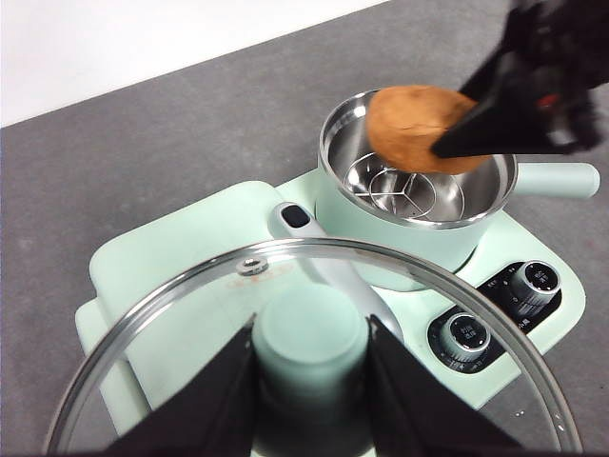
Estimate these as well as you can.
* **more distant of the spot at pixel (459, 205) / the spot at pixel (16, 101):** the spot at pixel (16, 101)
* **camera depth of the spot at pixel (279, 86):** 24 inches
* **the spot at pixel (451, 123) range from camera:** 12 inches
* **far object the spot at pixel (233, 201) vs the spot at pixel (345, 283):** the spot at pixel (233, 201)
